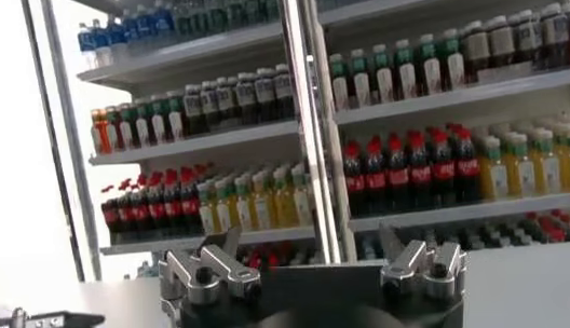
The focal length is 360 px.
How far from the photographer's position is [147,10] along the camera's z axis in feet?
4.516

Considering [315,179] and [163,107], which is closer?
[315,179]

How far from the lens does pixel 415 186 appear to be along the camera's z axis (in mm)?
1119

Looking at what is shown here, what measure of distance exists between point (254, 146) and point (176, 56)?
476 mm

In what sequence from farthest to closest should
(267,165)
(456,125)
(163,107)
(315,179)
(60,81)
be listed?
1. (60,81)
2. (267,165)
3. (163,107)
4. (456,125)
5. (315,179)

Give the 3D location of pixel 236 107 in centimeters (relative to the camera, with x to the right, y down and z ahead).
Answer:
(-17.2, -20.4, 129.9)

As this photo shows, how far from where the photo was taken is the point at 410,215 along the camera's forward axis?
1101mm

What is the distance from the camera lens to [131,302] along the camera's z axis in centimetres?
66.2

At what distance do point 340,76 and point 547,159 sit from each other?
2.173ft

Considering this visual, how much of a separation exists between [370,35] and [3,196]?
249.6 cm

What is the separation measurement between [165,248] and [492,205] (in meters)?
1.126

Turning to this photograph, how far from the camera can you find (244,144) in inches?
61.43

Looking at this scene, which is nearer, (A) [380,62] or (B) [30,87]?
(A) [380,62]

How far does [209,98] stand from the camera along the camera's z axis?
1.302 metres

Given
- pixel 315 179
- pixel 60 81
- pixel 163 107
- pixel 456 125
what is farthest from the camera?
pixel 60 81

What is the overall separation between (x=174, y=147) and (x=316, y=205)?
579mm

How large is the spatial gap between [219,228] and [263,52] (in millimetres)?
699

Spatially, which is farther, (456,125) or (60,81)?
(60,81)

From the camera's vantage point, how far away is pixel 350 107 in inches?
46.79

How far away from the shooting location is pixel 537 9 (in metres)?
1.262

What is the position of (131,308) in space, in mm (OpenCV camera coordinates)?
(-269, 252, 641)

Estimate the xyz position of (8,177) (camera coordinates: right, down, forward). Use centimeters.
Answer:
(-177.6, 8.6, 236.6)

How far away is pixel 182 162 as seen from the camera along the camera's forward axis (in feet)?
5.453
